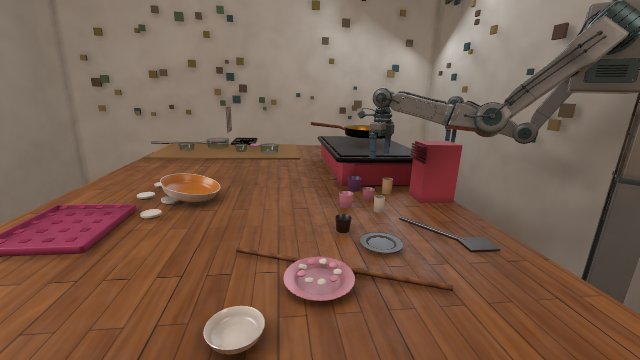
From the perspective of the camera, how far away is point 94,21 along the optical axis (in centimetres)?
289.2

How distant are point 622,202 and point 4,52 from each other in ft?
12.737

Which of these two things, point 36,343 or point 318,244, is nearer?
point 36,343

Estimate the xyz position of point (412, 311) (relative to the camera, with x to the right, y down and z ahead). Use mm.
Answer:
(202, 288, 657)

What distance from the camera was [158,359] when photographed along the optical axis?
20.49 inches

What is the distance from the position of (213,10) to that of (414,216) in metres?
2.954

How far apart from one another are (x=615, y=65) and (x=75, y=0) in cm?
397.2

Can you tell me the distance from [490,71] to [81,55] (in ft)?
12.417

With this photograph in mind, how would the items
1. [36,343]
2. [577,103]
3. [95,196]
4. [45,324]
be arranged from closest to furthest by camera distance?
[36,343], [45,324], [95,196], [577,103]

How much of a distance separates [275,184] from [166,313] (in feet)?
3.110

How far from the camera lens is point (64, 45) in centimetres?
291.4

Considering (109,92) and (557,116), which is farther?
(109,92)

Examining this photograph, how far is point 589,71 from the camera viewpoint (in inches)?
39.10

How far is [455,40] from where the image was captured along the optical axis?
9.798 feet

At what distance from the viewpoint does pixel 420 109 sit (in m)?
1.040

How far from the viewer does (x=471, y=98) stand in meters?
2.745

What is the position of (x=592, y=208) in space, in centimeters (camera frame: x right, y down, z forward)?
(153.4, 16.0, 169.0)

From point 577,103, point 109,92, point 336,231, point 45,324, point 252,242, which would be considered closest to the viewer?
point 45,324

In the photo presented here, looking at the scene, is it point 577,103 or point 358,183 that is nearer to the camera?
point 358,183

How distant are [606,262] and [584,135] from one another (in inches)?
37.53

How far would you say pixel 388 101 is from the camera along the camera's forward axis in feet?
3.535

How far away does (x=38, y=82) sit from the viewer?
265.4 centimetres

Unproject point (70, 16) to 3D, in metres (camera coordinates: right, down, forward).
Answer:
(-2.374, -1.556, 2.856)
